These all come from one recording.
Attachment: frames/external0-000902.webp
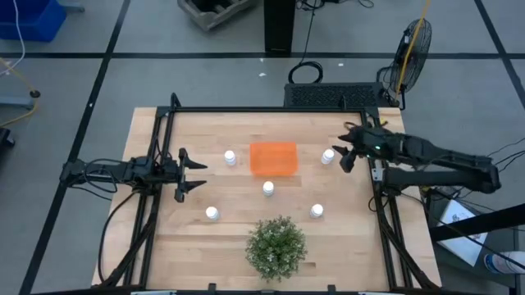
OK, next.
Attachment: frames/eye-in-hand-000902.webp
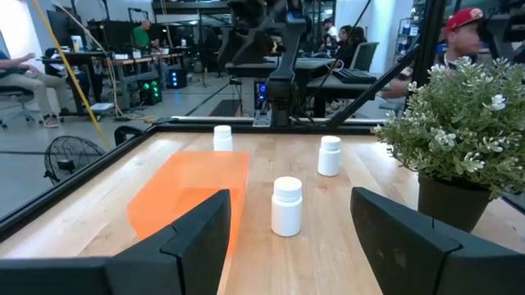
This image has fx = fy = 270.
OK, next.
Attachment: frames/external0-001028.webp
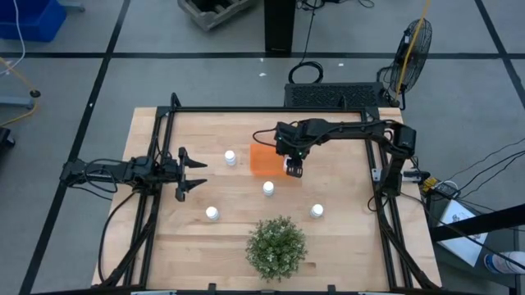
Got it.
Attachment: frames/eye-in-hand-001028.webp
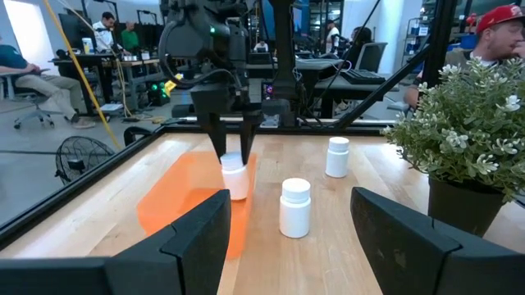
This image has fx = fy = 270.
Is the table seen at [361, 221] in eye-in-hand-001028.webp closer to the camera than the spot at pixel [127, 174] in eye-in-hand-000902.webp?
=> yes
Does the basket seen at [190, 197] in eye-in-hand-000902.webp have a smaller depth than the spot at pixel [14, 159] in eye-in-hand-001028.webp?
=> yes
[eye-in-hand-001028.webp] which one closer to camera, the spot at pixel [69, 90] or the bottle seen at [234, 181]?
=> the bottle seen at [234, 181]
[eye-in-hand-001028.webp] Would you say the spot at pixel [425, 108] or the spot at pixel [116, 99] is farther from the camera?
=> the spot at pixel [116, 99]
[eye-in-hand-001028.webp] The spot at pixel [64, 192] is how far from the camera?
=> 0.43 metres
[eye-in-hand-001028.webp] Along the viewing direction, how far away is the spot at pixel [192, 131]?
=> 0.77 metres
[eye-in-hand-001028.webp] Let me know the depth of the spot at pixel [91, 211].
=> 0.41 metres
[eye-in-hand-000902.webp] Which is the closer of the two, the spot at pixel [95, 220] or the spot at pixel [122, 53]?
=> the spot at pixel [95, 220]
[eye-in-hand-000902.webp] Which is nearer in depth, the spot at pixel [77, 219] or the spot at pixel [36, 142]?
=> the spot at pixel [77, 219]
